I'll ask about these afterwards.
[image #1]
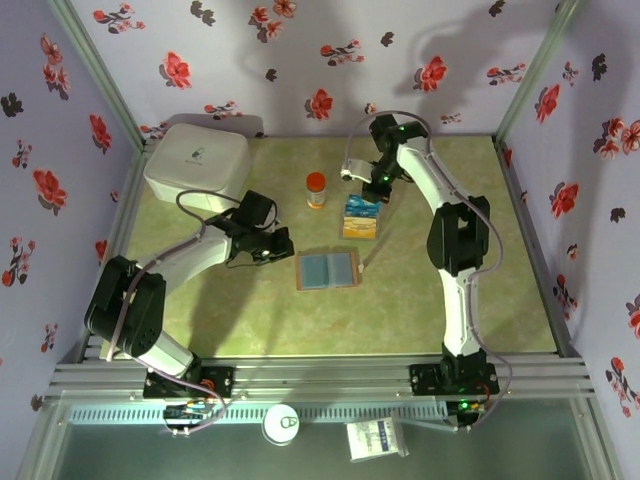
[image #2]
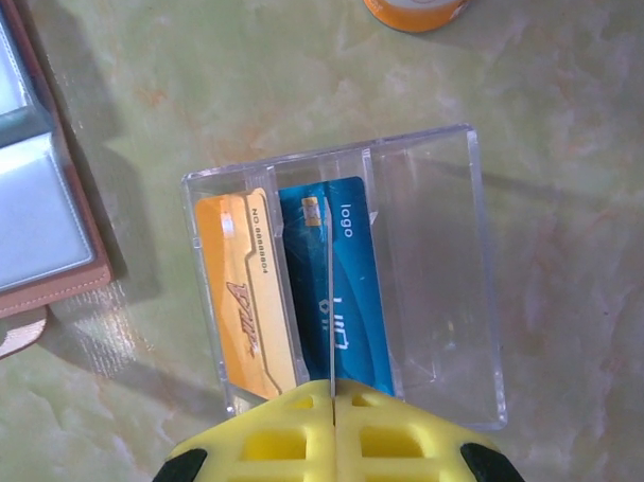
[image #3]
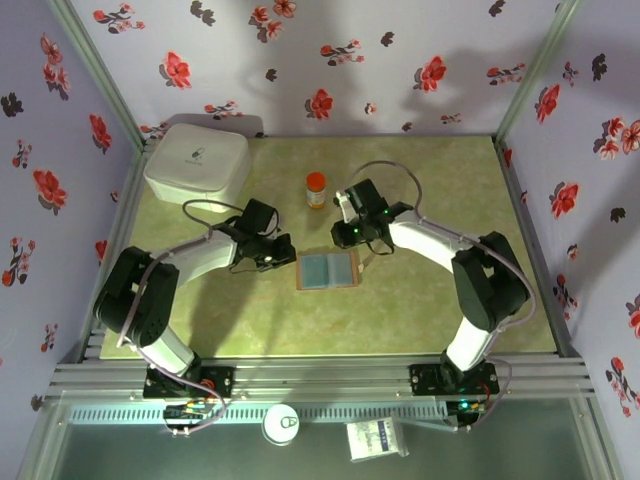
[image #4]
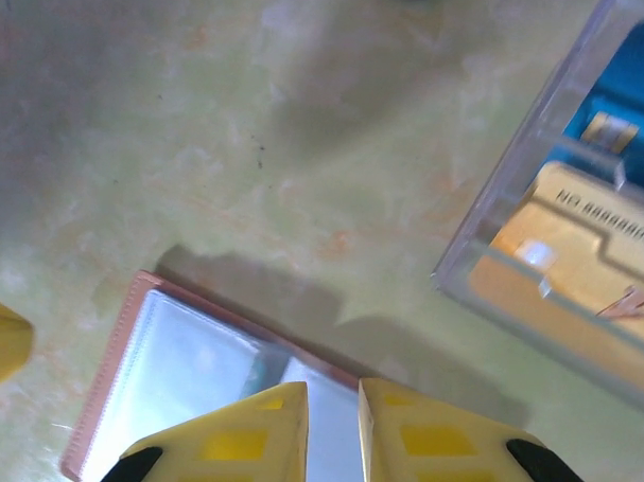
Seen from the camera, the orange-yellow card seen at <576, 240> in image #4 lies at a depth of 0.114 m.
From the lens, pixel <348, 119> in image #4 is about 0.173 m away.
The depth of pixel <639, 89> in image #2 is 0.183 m.
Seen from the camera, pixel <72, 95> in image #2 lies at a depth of 0.192 m.
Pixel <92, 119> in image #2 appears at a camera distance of 0.193 m.
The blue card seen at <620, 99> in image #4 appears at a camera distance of 0.103 m.
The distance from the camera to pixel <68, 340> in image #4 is 0.207 m.
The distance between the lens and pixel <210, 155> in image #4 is 0.191 m.
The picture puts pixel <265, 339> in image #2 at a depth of 0.165 m.
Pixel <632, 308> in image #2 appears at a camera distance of 0.197 m.
